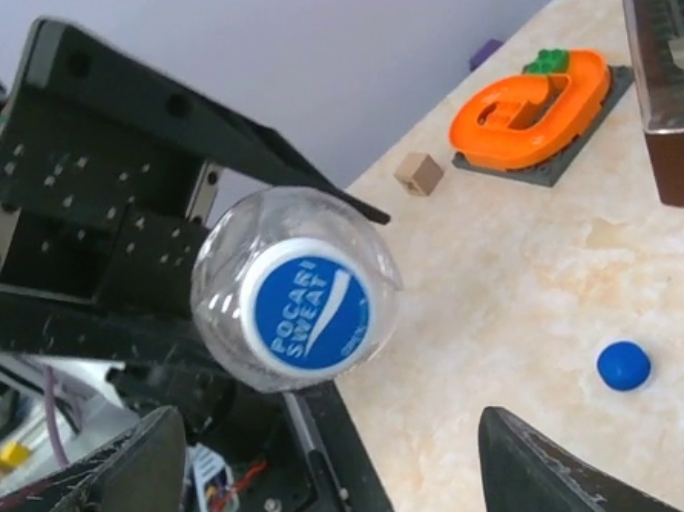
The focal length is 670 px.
### Does the labelled bottle @ (298, 285) stretch wider than 27 millimeters? (Y/N)
Y

### I'd like to know the distance between the blue cap @ (623, 361) and the labelled bottle @ (298, 285). A rough figure will do.
322 millimeters

